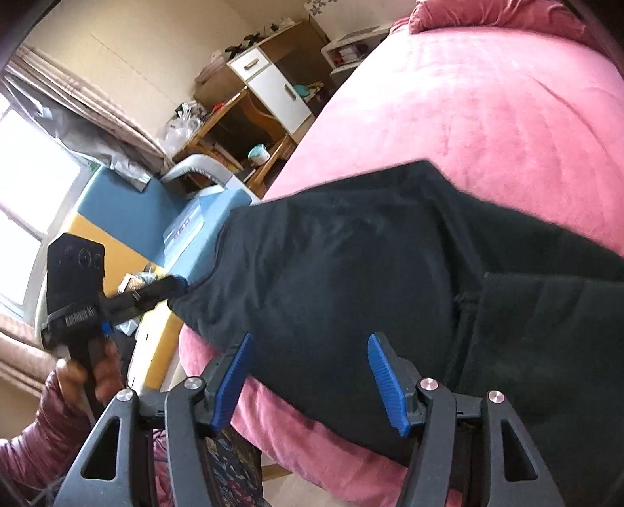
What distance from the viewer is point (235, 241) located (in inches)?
13.39

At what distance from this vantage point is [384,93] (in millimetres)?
391

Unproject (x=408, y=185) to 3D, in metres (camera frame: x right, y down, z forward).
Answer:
(0.099, -0.071, 0.229)

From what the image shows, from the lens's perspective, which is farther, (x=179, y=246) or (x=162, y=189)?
(x=162, y=189)

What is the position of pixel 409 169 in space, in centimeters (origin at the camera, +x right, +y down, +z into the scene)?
(10.1, -8.9, 22.9)

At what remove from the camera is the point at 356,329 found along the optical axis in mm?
192

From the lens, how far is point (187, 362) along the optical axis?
0.285 m

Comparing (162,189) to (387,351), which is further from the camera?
(162,189)

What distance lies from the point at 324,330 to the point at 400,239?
0.347 ft

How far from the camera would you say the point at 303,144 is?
1.506 ft

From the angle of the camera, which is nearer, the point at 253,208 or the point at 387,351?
the point at 387,351

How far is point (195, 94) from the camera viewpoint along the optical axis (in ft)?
4.257

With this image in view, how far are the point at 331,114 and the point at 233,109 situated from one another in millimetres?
1049

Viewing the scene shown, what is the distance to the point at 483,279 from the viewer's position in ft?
0.454

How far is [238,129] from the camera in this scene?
136.6 centimetres

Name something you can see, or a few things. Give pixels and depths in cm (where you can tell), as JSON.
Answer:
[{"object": "dark red quilt", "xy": [489, 14]}, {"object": "pants", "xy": [371, 264], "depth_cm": 21.2}, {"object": "bed", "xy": [470, 113], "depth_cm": 24.4}]

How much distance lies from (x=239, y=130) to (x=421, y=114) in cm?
137.5

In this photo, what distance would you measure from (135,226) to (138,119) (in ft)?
2.560
